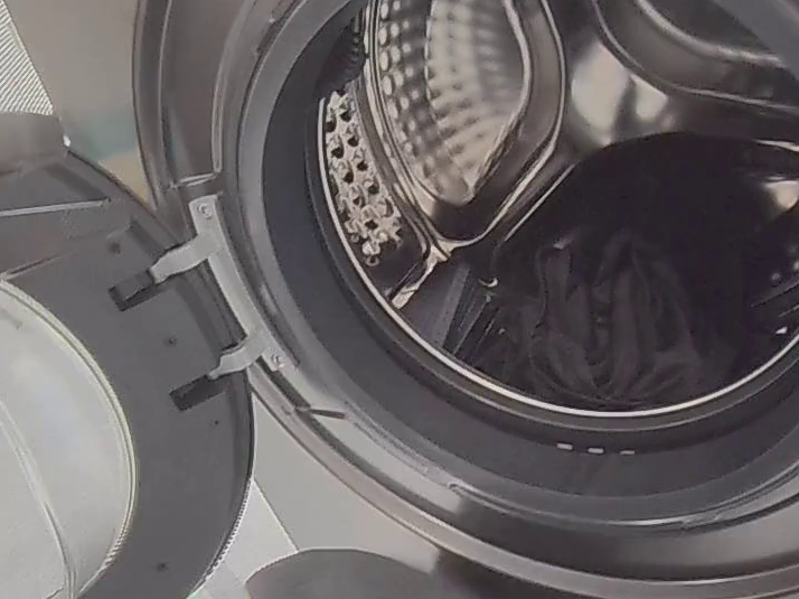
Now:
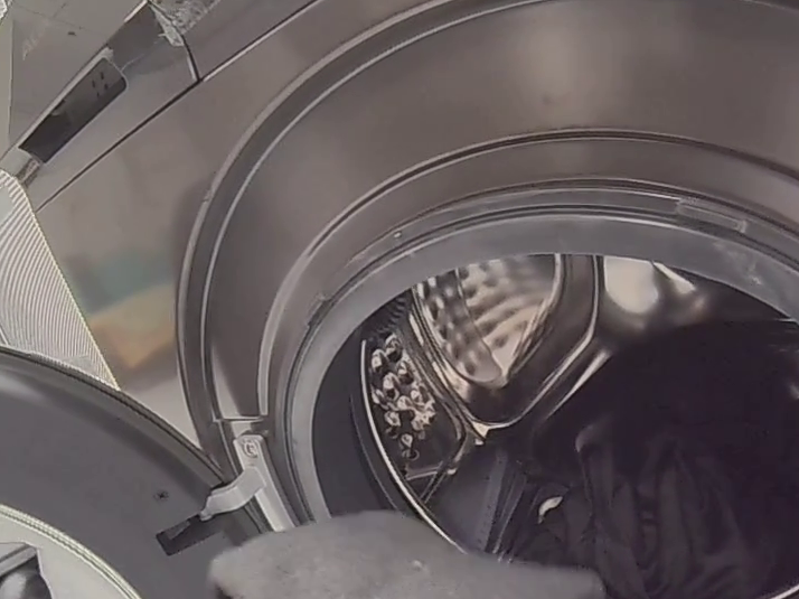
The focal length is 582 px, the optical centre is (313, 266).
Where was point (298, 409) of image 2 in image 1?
[247, 147]
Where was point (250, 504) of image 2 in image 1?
[202, 266]
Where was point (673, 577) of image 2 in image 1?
[623, 374]
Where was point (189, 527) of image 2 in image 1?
[142, 288]
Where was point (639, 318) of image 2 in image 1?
[605, 133]
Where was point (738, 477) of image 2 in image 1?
[694, 287]
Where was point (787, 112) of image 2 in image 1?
out of view
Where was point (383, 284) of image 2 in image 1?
out of view
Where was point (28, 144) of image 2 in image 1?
out of view
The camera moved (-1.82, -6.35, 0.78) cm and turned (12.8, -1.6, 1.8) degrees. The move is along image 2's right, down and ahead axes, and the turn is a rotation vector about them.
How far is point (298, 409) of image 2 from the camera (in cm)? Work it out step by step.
In image 1: (247, 147)
Lens distortion: small
Without the rotation = (247, 147) rotated by (-12.8, 1.6, -1.8) degrees = (263, 281)
Shift in y = 281 − 409 = -128 px
Pixels from centre = 281 − 266 = 15 px
Depth = (focal length × move down − pixels from centre × move ahead) / shift = (582 × (-6.35) − 15 × 0.78) / (-128) = (-3695.7 − 11.7) / (-128) = -3707.4 / (-128) = 29.0 cm
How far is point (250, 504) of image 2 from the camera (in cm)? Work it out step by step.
In image 1: (202, 266)
Lens distortion: too large to triangulate
Depth ≈ 34.6 cm
